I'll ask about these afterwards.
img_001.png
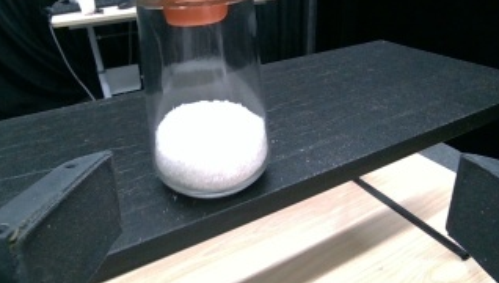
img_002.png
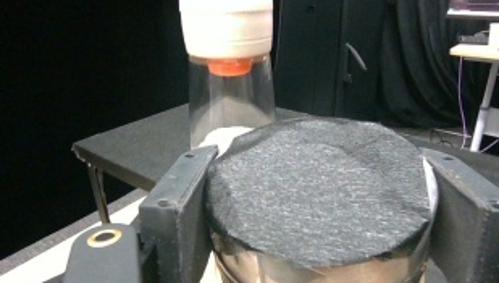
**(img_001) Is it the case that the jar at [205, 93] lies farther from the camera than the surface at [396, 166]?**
no

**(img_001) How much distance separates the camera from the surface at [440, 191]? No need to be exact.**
Looks like 0.51 metres.

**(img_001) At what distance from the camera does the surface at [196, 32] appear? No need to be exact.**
Approximately 0.14 metres.

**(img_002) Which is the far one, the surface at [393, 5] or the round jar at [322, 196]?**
The surface at [393, 5] sits farther back.

